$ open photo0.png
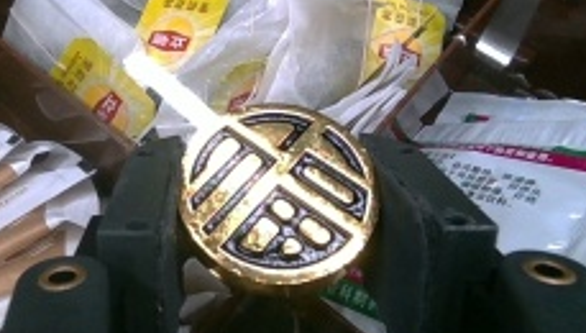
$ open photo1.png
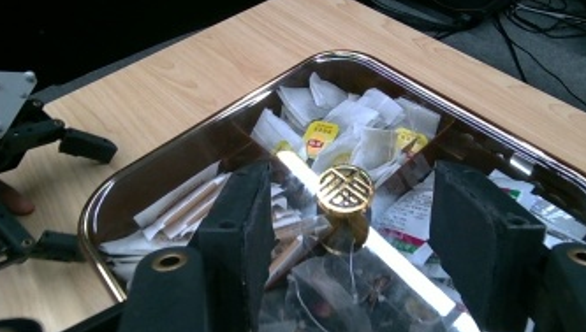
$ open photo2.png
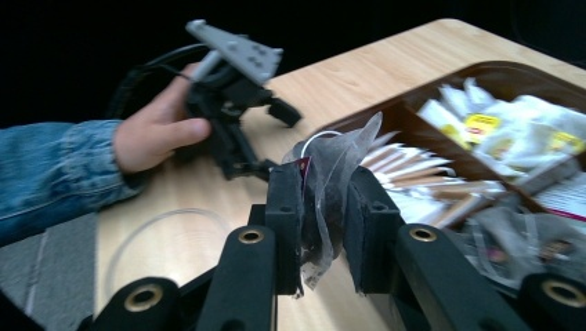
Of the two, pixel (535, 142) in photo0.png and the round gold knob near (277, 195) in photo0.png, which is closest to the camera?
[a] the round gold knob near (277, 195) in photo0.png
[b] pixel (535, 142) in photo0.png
[a]
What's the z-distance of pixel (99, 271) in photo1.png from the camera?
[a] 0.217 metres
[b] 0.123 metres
[a]
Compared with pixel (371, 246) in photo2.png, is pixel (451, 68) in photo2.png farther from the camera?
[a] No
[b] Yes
[b]
